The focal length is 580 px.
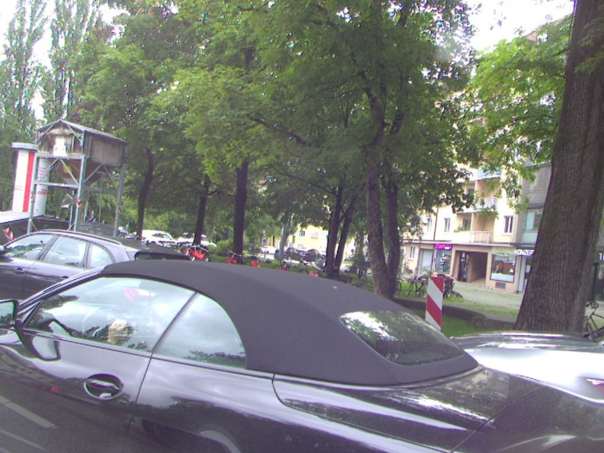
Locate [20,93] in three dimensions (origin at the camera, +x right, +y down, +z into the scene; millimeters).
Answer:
(-29712, -13482, 62284)

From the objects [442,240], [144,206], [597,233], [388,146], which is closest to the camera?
[597,233]

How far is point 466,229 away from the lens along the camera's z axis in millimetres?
50800

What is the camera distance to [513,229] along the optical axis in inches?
1754

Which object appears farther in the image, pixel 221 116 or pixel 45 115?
pixel 45 115

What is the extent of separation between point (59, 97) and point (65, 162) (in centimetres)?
5670

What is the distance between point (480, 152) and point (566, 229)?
14.8 feet

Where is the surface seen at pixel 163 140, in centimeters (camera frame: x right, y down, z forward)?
(-436, -261, 1851)

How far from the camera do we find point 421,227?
85.6 ft

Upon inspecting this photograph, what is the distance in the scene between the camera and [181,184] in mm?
31309

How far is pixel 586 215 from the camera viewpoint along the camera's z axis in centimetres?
938

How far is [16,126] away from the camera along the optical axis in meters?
62.5

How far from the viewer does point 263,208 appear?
36.6 meters

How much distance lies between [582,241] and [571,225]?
0.97 feet

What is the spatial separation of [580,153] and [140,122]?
55.6 ft

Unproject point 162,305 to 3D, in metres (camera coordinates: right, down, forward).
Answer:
(-0.71, 0.39, 2.95)

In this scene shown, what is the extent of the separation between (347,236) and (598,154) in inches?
715

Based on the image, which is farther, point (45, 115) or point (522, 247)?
point (45, 115)

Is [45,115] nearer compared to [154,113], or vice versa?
[154,113]

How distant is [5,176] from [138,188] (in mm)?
43721

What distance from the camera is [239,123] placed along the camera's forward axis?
523 inches

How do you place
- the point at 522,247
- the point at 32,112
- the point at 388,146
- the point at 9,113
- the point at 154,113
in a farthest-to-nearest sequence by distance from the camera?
the point at 32,112 → the point at 9,113 → the point at 522,247 → the point at 154,113 → the point at 388,146

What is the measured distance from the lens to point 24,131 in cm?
6397
